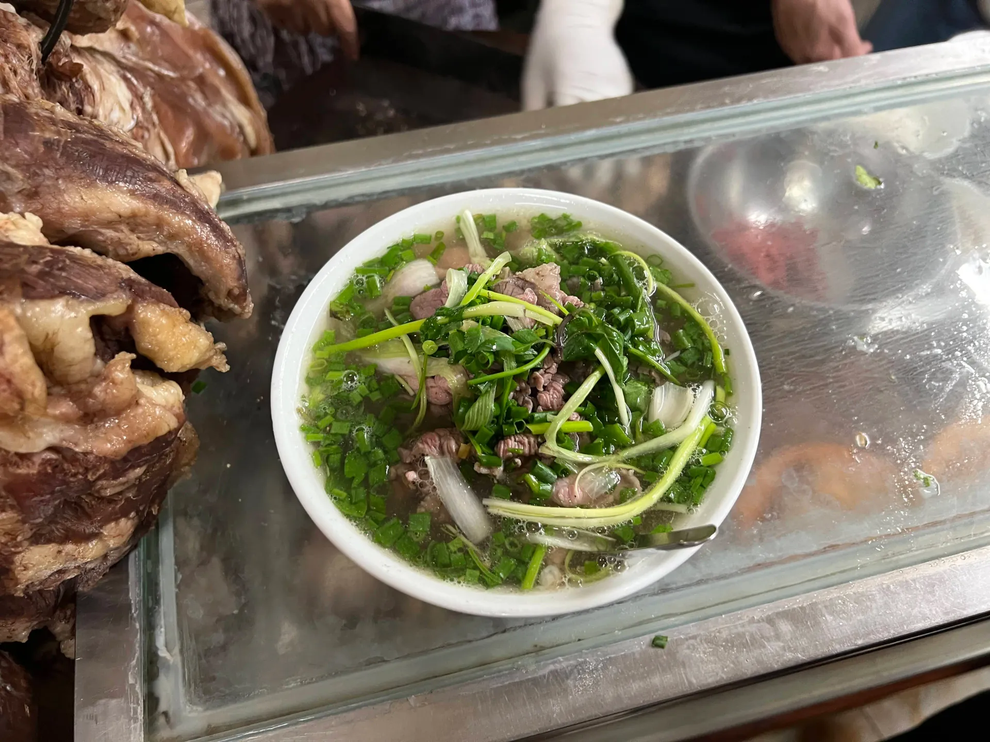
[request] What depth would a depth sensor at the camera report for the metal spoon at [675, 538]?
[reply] 0.291 m
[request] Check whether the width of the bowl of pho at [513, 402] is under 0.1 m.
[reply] nope
